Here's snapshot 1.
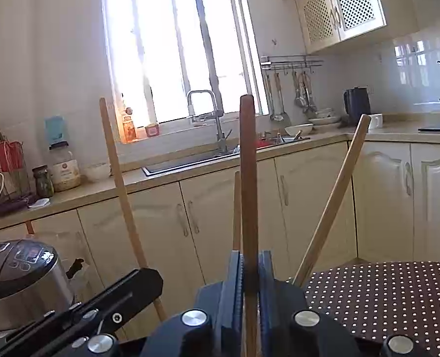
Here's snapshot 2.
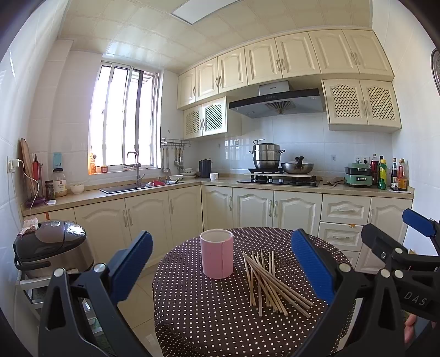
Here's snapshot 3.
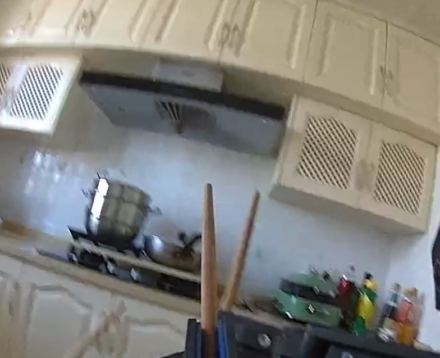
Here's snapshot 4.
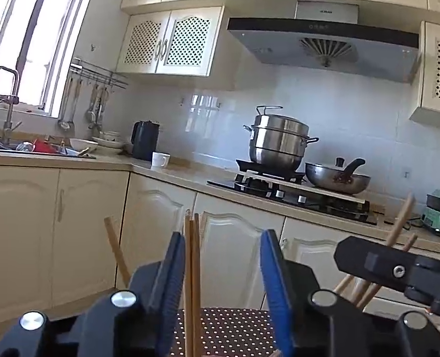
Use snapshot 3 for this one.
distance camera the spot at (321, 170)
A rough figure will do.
The camera is 148 cm from the spot at (321, 170).

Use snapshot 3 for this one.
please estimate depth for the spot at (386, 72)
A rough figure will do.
Roughly 148 cm.

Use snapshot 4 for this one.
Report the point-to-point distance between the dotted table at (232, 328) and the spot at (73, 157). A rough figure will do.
Best guess: 108 cm.

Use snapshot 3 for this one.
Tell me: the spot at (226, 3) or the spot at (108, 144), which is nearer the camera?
The spot at (226, 3), by the look of it.

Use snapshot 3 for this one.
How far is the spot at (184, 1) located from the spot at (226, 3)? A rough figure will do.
Straight line: 20 cm.

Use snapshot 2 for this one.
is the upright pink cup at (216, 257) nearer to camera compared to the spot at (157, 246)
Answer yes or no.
Yes.

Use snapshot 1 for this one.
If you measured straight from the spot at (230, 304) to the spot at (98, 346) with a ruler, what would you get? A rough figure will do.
Just about 4 cm.

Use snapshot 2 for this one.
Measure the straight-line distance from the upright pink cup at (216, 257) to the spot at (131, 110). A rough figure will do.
They're about 204 cm apart.

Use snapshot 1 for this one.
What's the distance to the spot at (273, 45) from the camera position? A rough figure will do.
It's 187 cm away.

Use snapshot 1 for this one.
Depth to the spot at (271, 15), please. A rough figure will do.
Close to 185 cm.

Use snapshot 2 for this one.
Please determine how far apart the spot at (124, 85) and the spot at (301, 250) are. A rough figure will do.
231 cm

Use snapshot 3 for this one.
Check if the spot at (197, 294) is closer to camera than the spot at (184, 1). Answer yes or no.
Yes.

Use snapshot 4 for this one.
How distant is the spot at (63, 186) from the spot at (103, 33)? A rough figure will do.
Best guess: 117 cm.

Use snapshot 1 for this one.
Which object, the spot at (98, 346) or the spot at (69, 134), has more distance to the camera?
The spot at (69, 134), I'd say.

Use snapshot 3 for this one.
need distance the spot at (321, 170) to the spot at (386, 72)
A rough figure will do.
That's roughly 61 cm.

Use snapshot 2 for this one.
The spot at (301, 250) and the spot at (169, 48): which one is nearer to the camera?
Should be the spot at (301, 250).

